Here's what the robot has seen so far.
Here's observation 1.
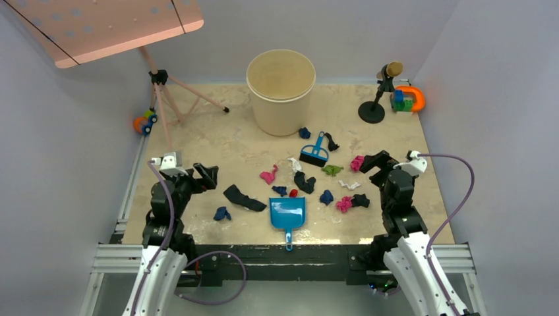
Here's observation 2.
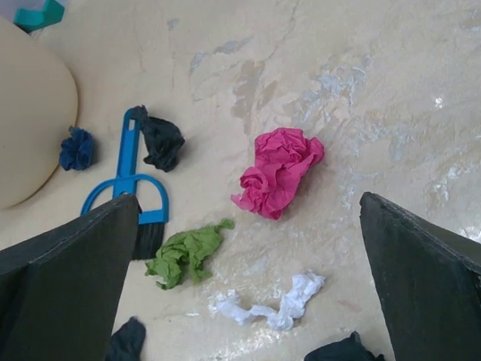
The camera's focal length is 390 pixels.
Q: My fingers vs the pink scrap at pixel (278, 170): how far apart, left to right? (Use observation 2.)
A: About 2.2 cm right.
